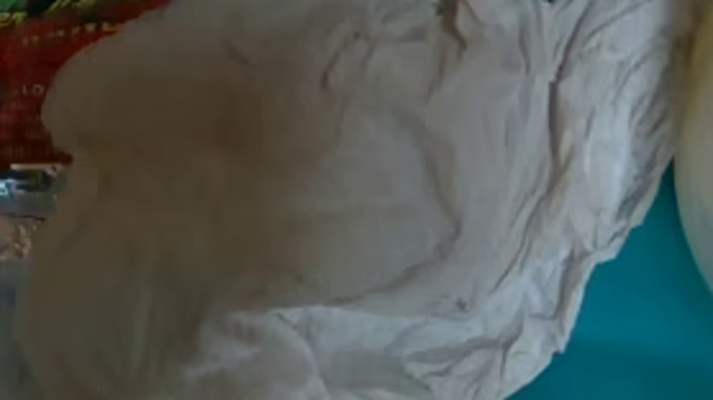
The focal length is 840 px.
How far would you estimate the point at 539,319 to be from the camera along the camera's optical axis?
13.0 centimetres

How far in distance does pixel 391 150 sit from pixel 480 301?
28mm

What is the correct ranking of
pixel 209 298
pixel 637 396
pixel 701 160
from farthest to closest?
pixel 637 396
pixel 701 160
pixel 209 298

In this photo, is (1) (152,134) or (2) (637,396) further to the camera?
(2) (637,396)

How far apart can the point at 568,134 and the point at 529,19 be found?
1.7 centimetres

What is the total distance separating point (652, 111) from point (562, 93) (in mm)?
20

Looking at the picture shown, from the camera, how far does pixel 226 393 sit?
10.7cm

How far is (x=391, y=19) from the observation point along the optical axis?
0.113 m

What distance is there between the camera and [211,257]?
0.106 m

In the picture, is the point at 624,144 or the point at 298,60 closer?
the point at 298,60

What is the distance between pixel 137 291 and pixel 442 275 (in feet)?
0.134

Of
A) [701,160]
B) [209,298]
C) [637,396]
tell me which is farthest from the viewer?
[637,396]

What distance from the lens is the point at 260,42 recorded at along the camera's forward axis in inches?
4.33

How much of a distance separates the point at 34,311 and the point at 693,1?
10.5cm

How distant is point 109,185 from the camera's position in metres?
0.108

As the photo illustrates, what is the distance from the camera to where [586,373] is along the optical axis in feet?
0.536

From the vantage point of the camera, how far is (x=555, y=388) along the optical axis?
164 millimetres

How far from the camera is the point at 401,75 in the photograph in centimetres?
10.9

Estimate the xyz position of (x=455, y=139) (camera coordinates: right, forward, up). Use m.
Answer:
(0.012, 0.109, 0.007)

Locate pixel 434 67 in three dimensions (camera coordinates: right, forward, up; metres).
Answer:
(0.010, 0.111, 0.017)

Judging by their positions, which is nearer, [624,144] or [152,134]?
[152,134]

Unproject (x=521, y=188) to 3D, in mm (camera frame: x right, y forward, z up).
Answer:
(22, 117, 1)
